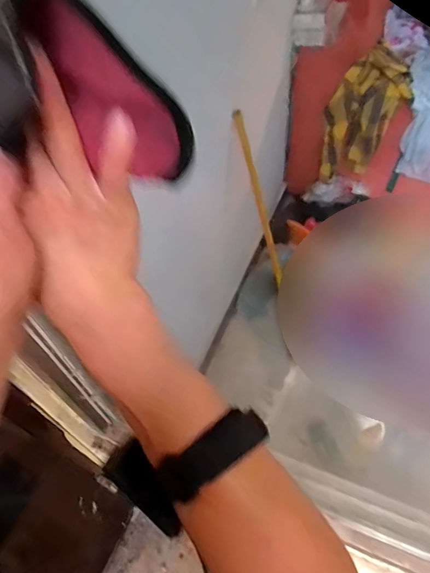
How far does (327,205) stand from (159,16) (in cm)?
124.6

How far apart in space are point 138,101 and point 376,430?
1.346 metres

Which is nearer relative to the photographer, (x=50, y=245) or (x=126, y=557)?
(x=50, y=245)

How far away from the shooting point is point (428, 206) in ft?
5.523

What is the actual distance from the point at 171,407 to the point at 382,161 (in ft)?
5.291

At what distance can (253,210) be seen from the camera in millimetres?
1315

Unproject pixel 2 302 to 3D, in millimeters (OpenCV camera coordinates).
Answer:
(-115, 9, 215)

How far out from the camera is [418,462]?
124.0 cm

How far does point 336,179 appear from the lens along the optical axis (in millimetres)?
1643

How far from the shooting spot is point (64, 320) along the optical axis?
24.7 cm

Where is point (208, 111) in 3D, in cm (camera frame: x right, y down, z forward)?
(-1.8, -45.2, 102.0)

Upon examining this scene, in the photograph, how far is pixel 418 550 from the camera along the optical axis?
63.6cm

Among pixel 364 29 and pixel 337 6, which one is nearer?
pixel 337 6

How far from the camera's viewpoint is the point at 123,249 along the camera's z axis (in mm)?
249

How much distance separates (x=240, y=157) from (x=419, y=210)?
97.6 cm

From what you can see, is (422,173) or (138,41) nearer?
(138,41)

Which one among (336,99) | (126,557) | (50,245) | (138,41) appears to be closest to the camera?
(50,245)

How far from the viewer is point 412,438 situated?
4.259 feet

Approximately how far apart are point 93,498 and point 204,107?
1003 mm

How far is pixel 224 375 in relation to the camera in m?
1.534

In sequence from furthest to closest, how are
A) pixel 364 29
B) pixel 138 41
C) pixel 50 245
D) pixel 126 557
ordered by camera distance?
pixel 364 29
pixel 126 557
pixel 138 41
pixel 50 245

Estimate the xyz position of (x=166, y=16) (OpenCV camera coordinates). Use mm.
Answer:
(-73, -410, 601)

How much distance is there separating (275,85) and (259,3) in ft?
1.098
